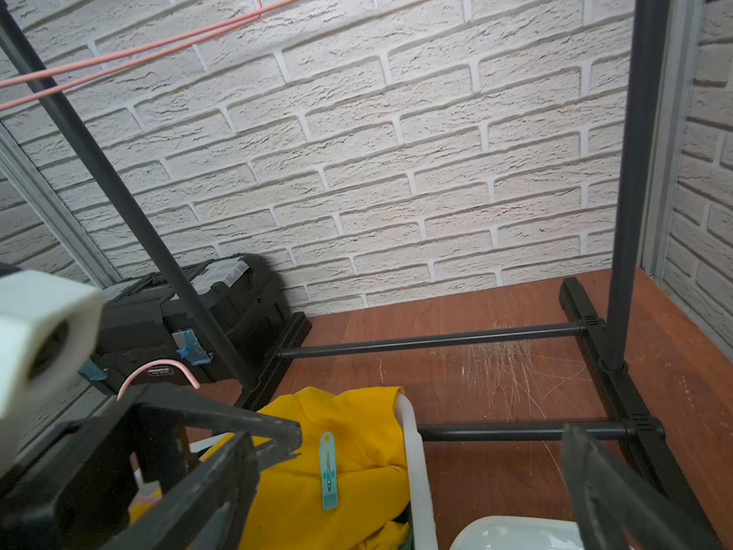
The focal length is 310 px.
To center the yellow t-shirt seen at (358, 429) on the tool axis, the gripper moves 5.8 centimeters left and 20.0 centimeters down.
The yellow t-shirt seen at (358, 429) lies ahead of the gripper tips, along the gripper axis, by 16.2 centimeters.
